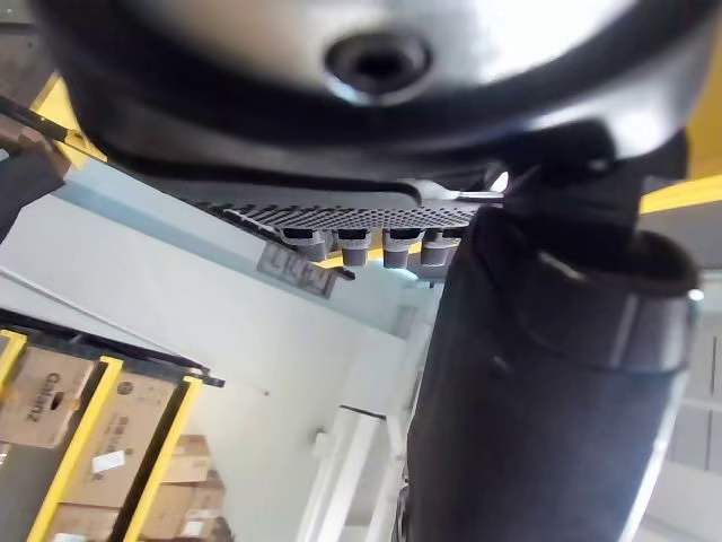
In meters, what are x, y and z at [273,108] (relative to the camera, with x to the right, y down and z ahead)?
(-0.014, -0.024, 0.044)

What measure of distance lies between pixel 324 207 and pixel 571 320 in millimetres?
47

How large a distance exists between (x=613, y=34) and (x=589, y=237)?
0.022 metres

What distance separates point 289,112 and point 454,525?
72 mm

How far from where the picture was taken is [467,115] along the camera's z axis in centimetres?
4.4

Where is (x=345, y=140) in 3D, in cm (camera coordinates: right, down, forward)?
(-0.4, -2.1, 4.7)

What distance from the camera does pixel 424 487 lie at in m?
0.067

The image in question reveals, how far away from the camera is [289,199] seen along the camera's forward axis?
6.0cm

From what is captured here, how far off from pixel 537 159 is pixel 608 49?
1.4cm

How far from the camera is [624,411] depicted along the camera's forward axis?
4.3cm

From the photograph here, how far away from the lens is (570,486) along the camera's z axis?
4.7cm

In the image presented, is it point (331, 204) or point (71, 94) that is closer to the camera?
point (71, 94)

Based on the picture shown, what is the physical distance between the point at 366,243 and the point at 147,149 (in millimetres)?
89

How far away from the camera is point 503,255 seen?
4.9cm

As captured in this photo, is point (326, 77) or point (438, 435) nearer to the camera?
point (326, 77)

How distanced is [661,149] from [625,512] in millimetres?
50

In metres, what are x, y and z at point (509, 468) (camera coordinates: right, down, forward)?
(0.020, 0.027, 0.050)

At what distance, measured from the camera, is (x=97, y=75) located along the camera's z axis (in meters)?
0.041

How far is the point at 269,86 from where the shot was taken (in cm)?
4.3

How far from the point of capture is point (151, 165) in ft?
0.167
